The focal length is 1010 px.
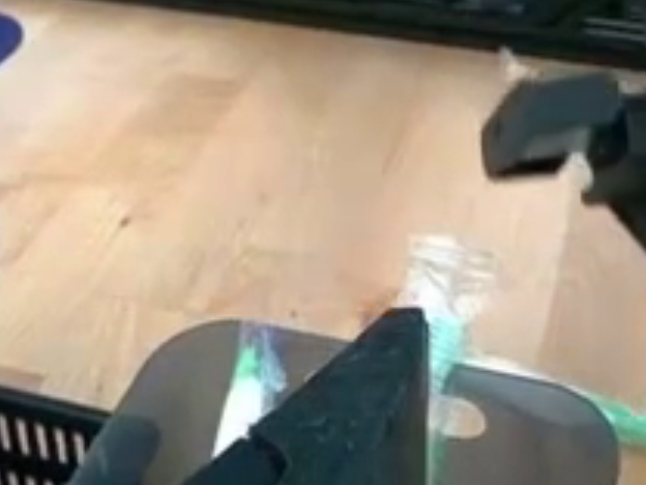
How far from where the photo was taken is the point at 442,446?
31.2 centimetres

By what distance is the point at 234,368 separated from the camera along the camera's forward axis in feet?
0.998

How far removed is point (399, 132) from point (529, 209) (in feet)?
0.291

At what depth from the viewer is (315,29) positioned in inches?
23.58

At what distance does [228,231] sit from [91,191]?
0.075 metres

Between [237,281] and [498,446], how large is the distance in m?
0.171

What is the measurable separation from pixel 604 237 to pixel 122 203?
0.225m

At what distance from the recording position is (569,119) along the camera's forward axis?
296mm

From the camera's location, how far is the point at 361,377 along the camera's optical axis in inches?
3.46

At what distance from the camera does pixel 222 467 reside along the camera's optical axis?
7.3 cm

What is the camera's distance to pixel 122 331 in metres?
0.426

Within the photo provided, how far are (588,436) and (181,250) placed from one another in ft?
0.761

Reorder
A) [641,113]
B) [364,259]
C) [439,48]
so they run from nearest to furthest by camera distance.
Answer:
[641,113] < [364,259] < [439,48]

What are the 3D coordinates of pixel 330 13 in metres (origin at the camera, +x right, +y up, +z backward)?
(0.006, 0.136, -0.593)

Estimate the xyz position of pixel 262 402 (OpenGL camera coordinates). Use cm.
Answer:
(-1.6, -4.5, -29.3)

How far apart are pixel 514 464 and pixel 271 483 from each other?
25.0 centimetres

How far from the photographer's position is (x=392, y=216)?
1.542ft

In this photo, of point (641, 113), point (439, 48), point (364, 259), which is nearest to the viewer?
point (641, 113)

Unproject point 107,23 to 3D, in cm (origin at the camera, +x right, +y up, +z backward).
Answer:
(-12.8, 13.3, -61.6)

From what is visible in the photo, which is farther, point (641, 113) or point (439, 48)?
point (439, 48)

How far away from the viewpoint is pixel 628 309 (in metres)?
0.415
